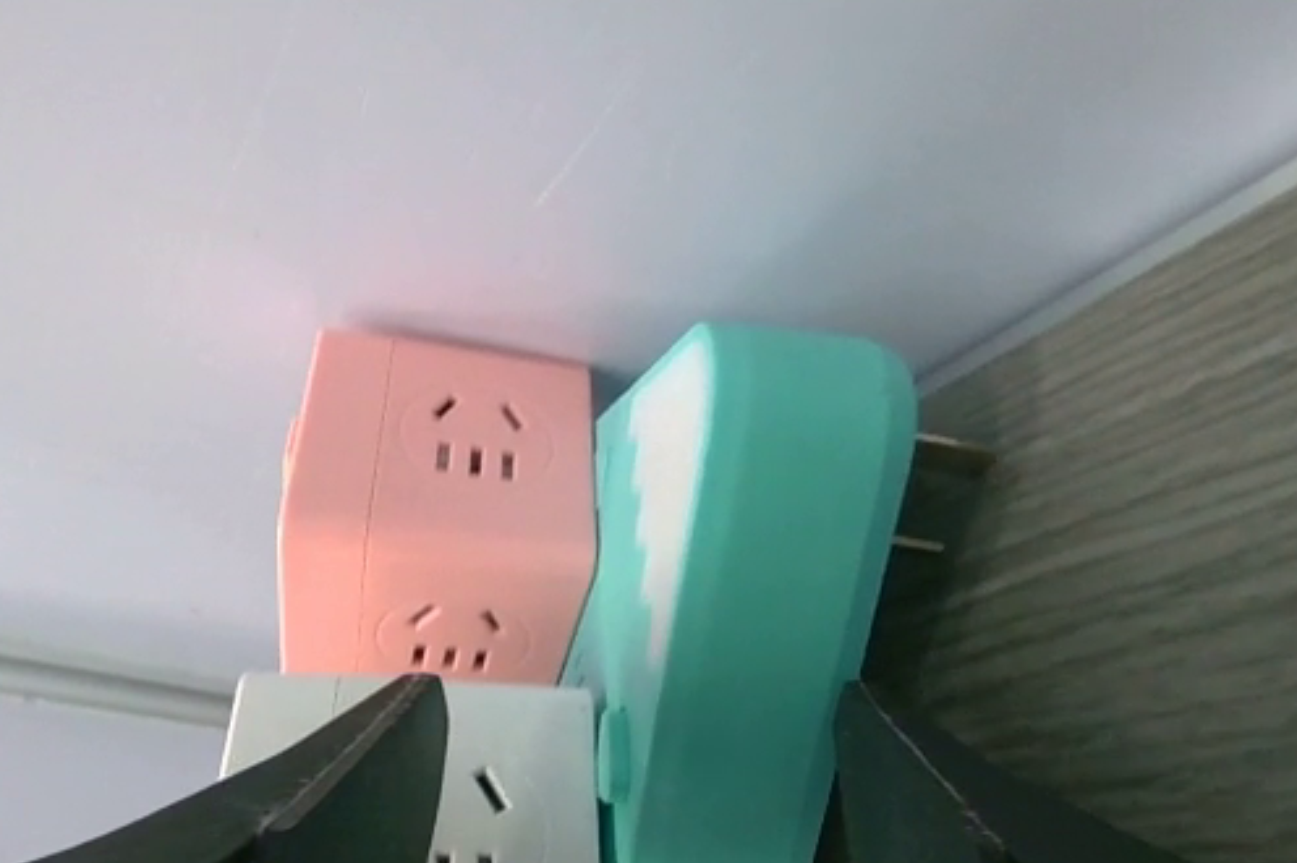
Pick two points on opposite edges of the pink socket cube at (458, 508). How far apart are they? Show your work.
Real size ~ 5.5 cm
Edges: (283, 500), (591, 515)
Apparent size = sqrt((591 - 283)**2 + (515 - 500)**2) = 308 px
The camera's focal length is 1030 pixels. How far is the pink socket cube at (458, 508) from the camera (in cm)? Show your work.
Distance from the camera = focal length * real size / apparent size = 1030 * 5.5 / 308 = 18.4 cm
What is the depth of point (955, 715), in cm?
14.5
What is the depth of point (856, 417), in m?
0.14
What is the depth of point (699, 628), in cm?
14.0
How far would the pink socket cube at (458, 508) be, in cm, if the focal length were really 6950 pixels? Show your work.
Distance from the camera = focal length * real size / apparent size = 6950 * 5.5 / 308 = 124.1 cm
